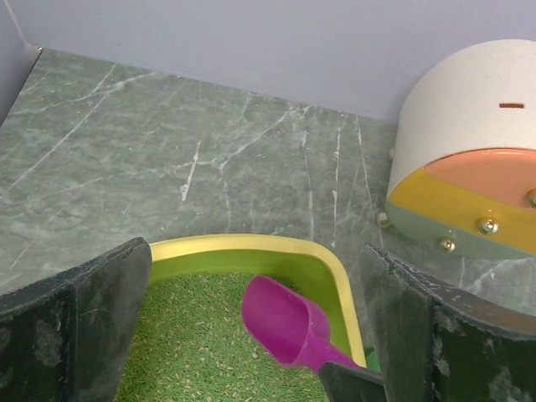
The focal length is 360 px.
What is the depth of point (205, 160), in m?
0.554
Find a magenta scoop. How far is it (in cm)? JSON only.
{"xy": [286, 320], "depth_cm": 32.4}
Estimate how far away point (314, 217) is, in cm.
54.6
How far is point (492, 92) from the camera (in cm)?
38.2
